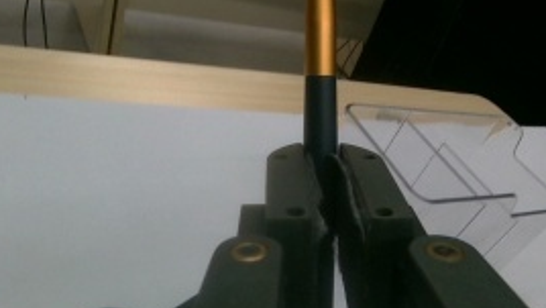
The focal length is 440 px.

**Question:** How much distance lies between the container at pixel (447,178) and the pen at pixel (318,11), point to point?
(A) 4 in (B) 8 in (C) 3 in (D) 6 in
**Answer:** D

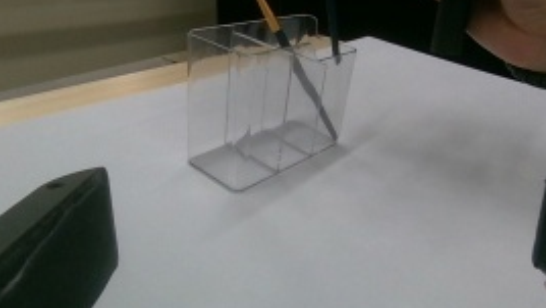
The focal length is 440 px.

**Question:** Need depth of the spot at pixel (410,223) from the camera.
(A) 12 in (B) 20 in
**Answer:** A

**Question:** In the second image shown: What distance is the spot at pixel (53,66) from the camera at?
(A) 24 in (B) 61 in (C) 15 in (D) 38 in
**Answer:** B

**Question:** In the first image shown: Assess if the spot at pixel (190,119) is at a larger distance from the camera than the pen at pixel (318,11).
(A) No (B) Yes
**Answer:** B

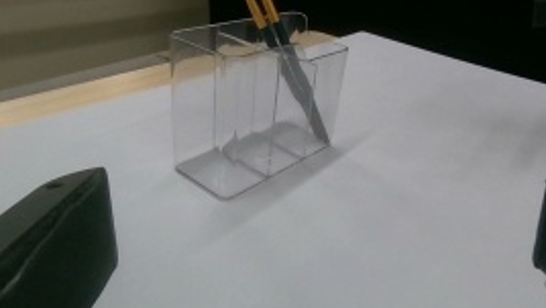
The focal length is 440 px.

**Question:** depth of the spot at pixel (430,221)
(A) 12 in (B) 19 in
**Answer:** A

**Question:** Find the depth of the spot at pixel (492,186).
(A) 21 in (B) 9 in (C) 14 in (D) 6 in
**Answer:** C

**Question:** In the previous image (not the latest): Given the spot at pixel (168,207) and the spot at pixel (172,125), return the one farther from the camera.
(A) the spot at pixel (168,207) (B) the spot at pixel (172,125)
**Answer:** B

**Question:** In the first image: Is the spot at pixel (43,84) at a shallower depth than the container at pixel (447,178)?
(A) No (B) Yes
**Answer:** A

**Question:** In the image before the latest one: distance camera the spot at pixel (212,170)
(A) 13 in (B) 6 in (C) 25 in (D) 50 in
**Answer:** A

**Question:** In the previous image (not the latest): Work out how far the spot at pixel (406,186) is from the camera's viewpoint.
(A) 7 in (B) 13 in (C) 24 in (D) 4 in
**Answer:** B

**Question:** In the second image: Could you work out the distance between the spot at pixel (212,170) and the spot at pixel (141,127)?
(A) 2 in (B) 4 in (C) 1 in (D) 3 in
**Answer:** B

